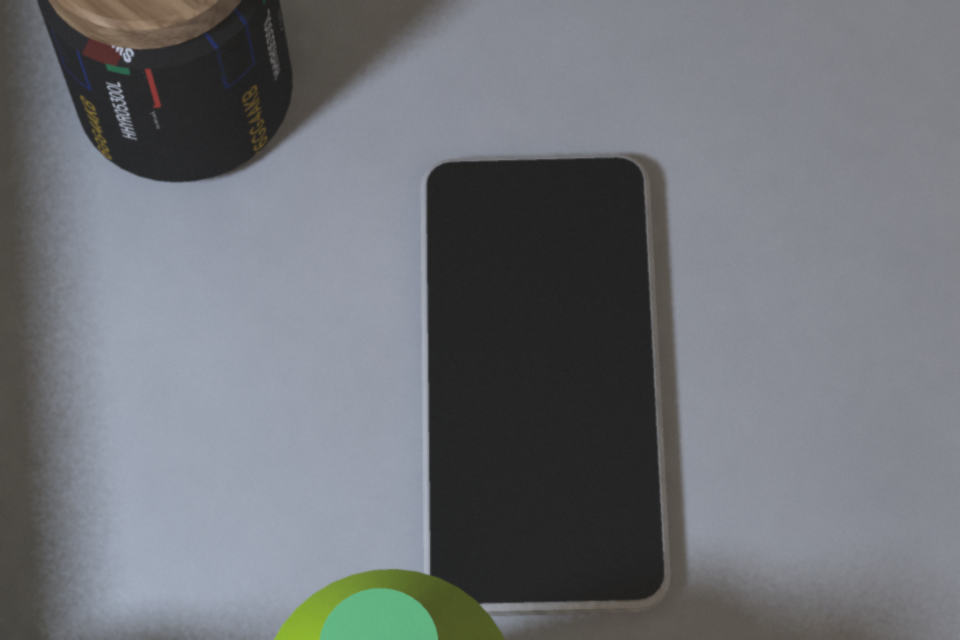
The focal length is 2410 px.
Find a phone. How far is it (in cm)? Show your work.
Pixel: (542, 385)
Edges: (422, 388), (659, 382)
Size in pixels = sqrt((659 - 422)^2 + (388 - 382)^2) = 237 px
Physical size ≈ 7.6 cm
Depth = focal length * physical size / size in pixels = 2410 * 7.6 / 237 = 77.3 cm
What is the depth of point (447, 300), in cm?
78.8
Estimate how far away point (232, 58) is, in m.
0.756
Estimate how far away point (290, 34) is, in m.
0.841
